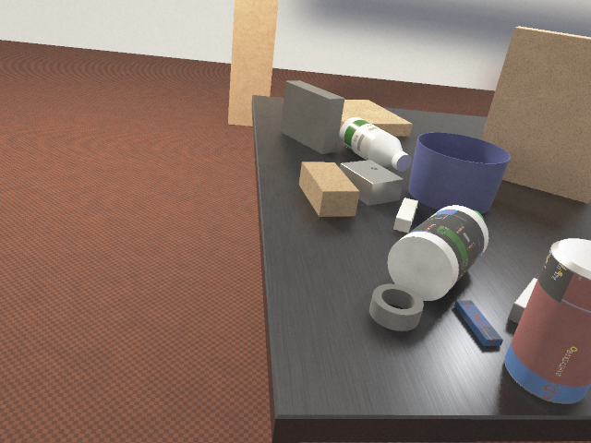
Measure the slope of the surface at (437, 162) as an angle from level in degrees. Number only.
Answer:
88
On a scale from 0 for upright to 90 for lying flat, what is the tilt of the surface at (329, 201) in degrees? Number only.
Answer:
0
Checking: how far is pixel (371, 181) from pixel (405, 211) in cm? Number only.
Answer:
7.1
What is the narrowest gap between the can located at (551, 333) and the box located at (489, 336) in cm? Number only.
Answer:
0.9
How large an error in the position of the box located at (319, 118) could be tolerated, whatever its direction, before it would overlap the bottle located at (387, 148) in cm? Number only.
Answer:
1.5
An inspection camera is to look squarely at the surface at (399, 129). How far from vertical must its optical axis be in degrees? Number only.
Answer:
90
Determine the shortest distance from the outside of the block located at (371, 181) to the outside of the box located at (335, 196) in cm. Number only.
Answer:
1.2
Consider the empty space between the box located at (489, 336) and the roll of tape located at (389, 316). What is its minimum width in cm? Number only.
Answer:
4.5
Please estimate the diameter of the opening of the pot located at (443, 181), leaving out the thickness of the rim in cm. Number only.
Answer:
13.2
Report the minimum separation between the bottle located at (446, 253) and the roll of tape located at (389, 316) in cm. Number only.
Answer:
1.5
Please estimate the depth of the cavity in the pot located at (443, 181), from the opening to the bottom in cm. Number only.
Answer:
7.9
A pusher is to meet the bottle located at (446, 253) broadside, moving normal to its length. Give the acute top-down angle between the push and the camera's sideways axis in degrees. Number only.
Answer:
34
